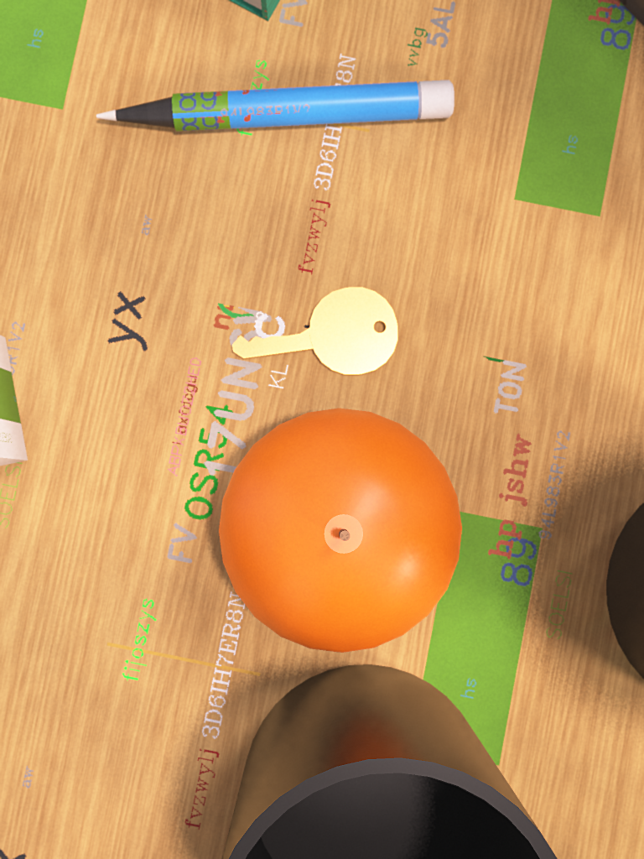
(1) How far would I have to move to get from point (x=325, y=504) to the key @ (x=337, y=334) in a straight line, in centimetres? Just the number.
Solution: 7.8
(2) Tell me the distance from the camera to point (x=428, y=9). Answer in centimetres. Just the number.
Solution: 31.0
(3) From the camera, how far is the key @ (x=337, y=334), in centimetres? Just the number.
Solution: 30.0
(4) Camera distance of the marker @ (x=293, y=106), in centimetres? Just the number.
Solution: 29.7
